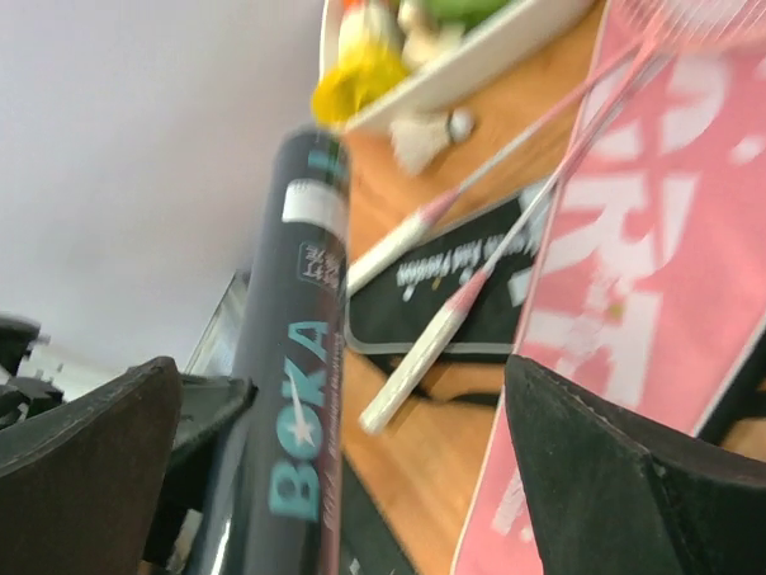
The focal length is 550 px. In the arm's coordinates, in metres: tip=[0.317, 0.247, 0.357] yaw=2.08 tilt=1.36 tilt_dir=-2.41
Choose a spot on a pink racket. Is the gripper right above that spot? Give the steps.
Pink racket: pixel (682, 26)
Spot straight below the gripper: (687, 457)
Offset right in the image ≈ 0.070 m
Offset up in the image ≈ 0.307 m
Image right, in the arm's axes = (cos(yaw), sin(yaw)) = (cos(2.08), sin(2.08)) = (-0.487, 0.873)
Image up, in the arm's axes = (-sin(yaw), cos(yaw)) = (-0.873, -0.487)
Move = offset right * image right + offset up * image up = 0.070 * (-0.487, 0.873) + 0.307 * (-0.873, -0.487) = (-0.302, -0.088) m
Goal = tip + move = (0.317, 0.247) + (-0.302, -0.088) = (0.015, 0.159) m
Length of the move = sqrt((-0.302)^2 + (-0.088)^2) = 0.315 m
Lined up (within 0.02 m)? 0.315 >= 0.02, so no
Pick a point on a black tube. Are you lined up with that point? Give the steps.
Black tube: pixel (264, 568)
Spot straight below the gripper: (687, 457)
Offset right in the image ≈ -0.090 m
Offset up in the image ≈ -0.056 m
Image right, in the arm's axes = (cos(yaw), sin(yaw)) = (cos(2.08), sin(2.08)) = (-0.487, 0.873)
Image up, in the arm's axes = (-sin(yaw), cos(yaw)) = (-0.873, -0.487)
Move = offset right * image right + offset up * image up = -0.090 * (-0.487, 0.873) + (-0.056) * (-0.873, -0.487) = (0.093, -0.051) m
Goal = tip + move = (0.317, 0.247) + (0.093, -0.051) = (0.410, 0.196) m
Length of the move = sqrt(0.093^2 + (-0.051)^2) = 0.106 m
Lined up (within 0.02 m)? 0.106 >= 0.02, so no
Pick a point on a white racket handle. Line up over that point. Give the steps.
White racket handle: pixel (440, 330)
Spot straight below the gripper: (687, 457)
Offset right in the image ≈ -0.184 m
Offset up in the image ≈ 0.134 m
Image right, in the arm's axes = (cos(yaw), sin(yaw)) = (cos(2.08), sin(2.08)) = (-0.487, 0.873)
Image up, in the arm's axes = (-sin(yaw), cos(yaw)) = (-0.873, -0.487)
Move = offset right * image right + offset up * image up = -0.184 * (-0.487, 0.873) + 0.134 * (-0.873, -0.487) = (-0.027, -0.226) m
Goal = tip + move = (0.317, 0.247) + (-0.027, -0.226) = (0.290, 0.021) m
Length of the move = sqrt((-0.027)^2 + (-0.226)^2) = 0.228 m
Lined up before moving (within 0.02 m)? 0.228 >= 0.02, so no
